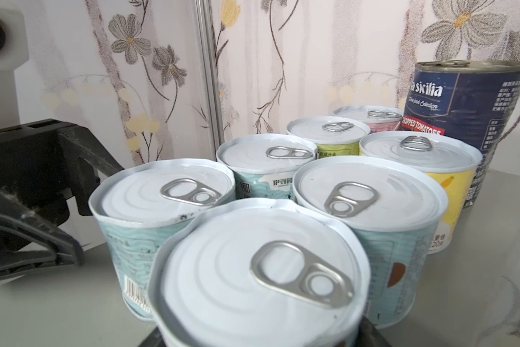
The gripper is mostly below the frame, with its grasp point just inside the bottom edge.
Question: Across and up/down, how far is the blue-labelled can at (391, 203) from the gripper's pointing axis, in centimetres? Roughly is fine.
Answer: 6 centimetres right / 3 centimetres up

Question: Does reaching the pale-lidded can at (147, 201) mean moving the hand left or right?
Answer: Left

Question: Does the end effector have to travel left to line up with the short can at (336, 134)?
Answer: No

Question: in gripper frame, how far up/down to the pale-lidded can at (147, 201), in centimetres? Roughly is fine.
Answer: 3 centimetres up

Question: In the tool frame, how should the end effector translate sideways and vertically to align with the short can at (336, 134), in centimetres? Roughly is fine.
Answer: 7 centimetres right / 3 centimetres up

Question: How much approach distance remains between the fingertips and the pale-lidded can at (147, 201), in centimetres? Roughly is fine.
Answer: 5 centimetres

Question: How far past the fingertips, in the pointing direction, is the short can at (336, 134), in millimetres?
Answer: 153 millimetres

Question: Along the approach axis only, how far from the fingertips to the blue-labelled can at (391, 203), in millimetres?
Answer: 38 millimetres

